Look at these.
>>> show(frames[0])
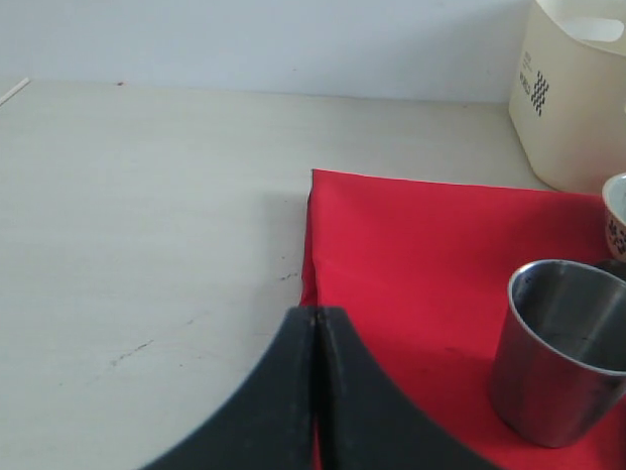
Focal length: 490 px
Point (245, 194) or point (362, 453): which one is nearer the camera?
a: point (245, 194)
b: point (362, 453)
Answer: b: point (362, 453)
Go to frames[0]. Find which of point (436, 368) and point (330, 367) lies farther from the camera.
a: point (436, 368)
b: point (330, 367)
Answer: a: point (436, 368)
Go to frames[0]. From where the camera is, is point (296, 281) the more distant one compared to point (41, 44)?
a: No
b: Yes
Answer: a: No
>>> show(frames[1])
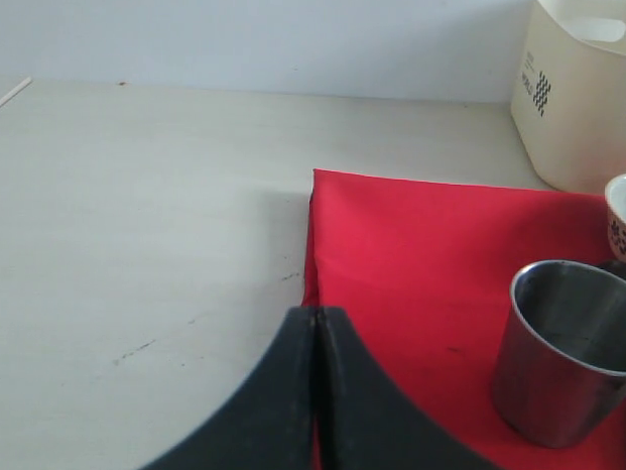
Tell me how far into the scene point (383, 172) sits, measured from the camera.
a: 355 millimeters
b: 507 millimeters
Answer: b: 507 millimeters
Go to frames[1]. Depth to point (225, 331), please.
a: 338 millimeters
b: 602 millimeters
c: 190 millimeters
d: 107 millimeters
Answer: a: 338 millimeters
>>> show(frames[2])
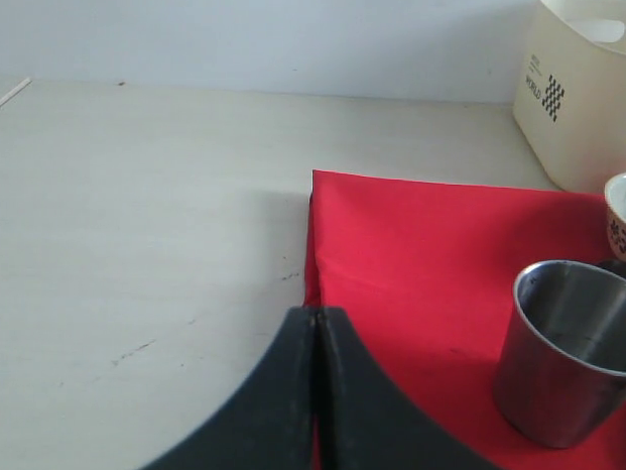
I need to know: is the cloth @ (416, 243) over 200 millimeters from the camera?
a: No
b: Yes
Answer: b: Yes
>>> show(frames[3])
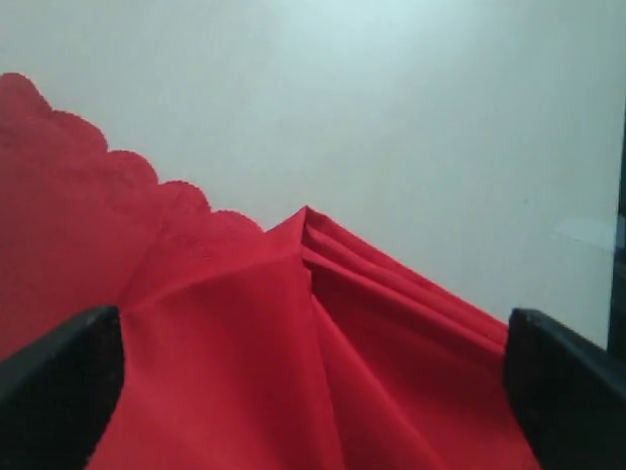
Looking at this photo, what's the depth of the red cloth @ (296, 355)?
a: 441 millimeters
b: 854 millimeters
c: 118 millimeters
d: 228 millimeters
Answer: d: 228 millimeters
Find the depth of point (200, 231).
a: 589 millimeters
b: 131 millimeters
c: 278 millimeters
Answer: c: 278 millimeters
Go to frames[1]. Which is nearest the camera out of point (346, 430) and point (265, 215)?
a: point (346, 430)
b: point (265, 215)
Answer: a: point (346, 430)
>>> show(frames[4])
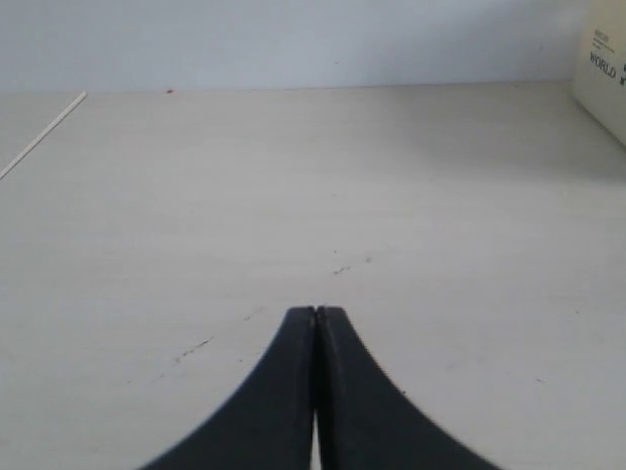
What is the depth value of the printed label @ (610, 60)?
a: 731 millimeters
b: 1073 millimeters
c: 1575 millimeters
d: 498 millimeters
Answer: d: 498 millimeters
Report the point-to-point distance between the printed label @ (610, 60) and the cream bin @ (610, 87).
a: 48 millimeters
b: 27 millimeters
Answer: b: 27 millimeters
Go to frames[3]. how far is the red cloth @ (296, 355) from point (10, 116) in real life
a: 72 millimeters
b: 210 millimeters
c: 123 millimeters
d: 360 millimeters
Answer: b: 210 millimeters
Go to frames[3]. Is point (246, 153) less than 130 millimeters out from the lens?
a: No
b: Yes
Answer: a: No
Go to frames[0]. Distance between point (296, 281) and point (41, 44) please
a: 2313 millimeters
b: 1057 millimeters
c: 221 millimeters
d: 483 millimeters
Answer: d: 483 millimeters
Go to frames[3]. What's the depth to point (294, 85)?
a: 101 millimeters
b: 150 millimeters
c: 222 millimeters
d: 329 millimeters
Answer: d: 329 millimeters
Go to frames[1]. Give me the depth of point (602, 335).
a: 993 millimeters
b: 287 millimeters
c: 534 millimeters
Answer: b: 287 millimeters
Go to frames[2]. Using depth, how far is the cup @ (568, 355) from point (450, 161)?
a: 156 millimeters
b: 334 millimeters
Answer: b: 334 millimeters
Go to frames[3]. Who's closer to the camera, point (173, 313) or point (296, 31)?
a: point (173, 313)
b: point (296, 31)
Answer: a: point (173, 313)
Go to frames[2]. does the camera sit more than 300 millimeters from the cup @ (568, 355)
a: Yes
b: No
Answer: b: No
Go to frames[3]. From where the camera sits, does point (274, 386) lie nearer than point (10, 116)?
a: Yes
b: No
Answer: a: Yes
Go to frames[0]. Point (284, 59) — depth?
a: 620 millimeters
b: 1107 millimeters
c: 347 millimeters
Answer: a: 620 millimeters
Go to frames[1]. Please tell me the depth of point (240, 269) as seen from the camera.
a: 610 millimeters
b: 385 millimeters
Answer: b: 385 millimeters
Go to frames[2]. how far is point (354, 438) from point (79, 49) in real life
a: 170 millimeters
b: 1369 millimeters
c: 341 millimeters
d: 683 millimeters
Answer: d: 683 millimeters
